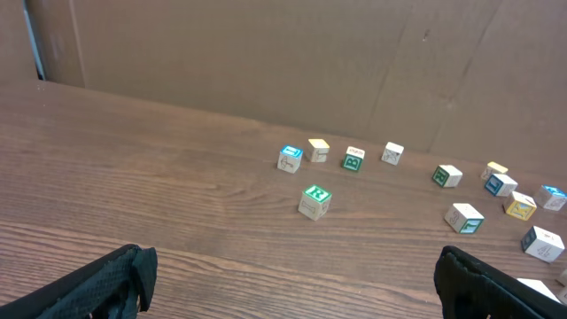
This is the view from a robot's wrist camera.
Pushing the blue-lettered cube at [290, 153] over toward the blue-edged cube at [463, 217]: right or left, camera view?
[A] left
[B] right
B
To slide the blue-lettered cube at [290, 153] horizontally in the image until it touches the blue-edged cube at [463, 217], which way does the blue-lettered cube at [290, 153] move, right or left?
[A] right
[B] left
A
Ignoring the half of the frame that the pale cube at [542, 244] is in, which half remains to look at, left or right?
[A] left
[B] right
A
